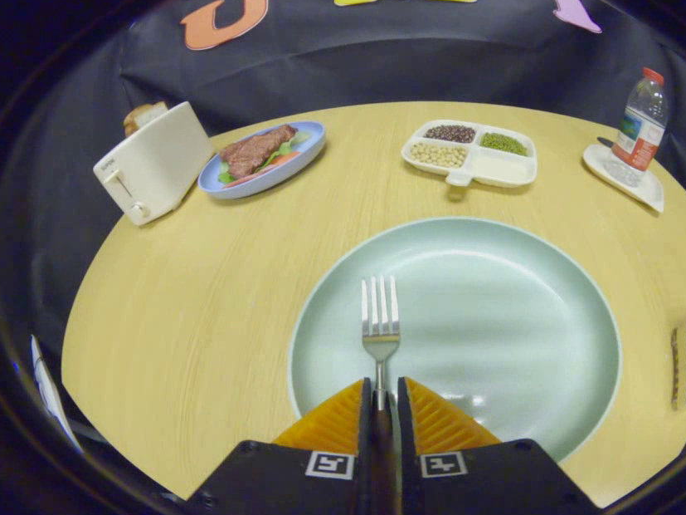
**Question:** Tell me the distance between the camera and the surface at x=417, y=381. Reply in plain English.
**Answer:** Measured from the camera, the surface at x=417, y=381 is 13.5 centimetres away.

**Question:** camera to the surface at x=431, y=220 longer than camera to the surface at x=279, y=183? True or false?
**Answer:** false

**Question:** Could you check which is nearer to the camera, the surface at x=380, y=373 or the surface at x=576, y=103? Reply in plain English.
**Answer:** When the surface at x=380, y=373 and the surface at x=576, y=103 are compared by distance to the camera, the closer is the surface at x=380, y=373.

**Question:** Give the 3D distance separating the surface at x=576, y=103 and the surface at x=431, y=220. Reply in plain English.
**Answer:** The estimated distance from the surface at x=431, y=220 to the surface at x=576, y=103 is 78.1 centimetres.

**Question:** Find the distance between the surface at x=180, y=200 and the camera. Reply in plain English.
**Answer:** From where the picture was taken, the surface at x=180, y=200 is about 36.4 centimetres away.

